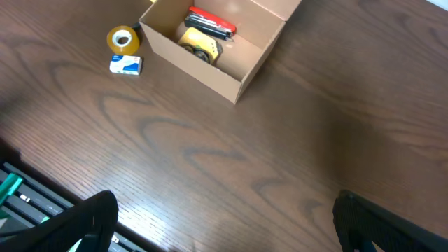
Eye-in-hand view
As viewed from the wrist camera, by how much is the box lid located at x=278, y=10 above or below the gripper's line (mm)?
89 mm up
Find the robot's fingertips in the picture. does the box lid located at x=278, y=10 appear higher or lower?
higher
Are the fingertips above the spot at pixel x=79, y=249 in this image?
yes
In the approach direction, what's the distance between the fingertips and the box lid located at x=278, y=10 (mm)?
342 mm
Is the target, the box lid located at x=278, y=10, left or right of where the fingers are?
right
